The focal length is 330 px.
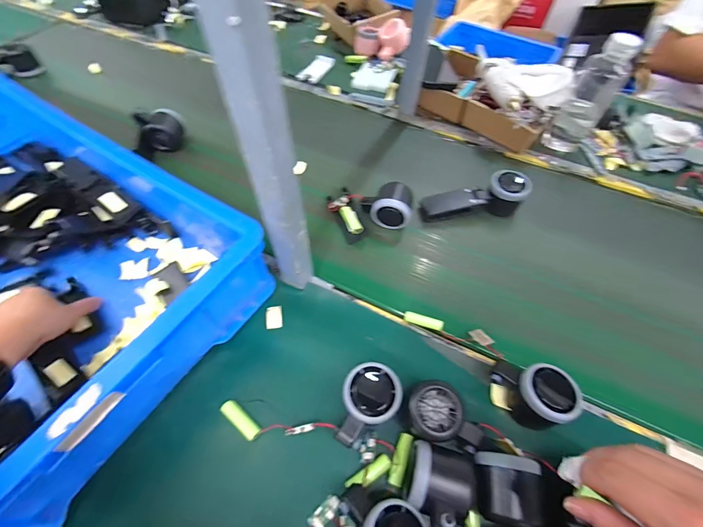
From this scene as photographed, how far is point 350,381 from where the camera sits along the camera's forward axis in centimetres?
33.7

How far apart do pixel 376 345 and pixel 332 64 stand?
67.0cm

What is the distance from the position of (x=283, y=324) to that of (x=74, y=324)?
0.24 metres

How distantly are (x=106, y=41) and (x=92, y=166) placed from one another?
487 millimetres

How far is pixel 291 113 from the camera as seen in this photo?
2.180 feet

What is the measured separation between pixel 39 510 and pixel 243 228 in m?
0.31

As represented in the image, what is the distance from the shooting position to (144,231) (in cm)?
49.7

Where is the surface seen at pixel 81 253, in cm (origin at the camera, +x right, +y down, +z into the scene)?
(-39.6, -1.4, 48.0)

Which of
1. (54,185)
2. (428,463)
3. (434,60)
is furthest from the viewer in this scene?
(434,60)

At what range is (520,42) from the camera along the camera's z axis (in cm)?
120.9

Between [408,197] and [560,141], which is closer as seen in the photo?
[408,197]

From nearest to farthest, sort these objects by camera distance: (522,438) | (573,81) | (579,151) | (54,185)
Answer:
(522,438)
(54,185)
(573,81)
(579,151)

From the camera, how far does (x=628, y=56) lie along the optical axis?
504 mm

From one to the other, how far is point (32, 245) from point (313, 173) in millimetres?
415

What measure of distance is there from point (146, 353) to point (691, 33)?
1.26 metres

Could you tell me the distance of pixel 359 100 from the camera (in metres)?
0.71

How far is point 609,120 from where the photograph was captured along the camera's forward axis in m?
0.64

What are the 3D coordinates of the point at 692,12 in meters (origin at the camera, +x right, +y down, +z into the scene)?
(0.809, -0.595, 0.774)

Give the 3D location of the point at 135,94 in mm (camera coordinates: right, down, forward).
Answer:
(-542, -424, 821)

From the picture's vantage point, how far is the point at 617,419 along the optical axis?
0.38 metres

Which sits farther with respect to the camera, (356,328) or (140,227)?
(140,227)

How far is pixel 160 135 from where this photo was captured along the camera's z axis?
59.9 cm
